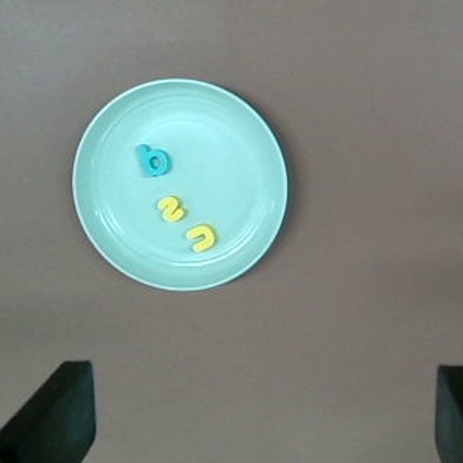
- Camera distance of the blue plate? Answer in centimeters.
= 55.1
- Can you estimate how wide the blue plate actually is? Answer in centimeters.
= 19.7
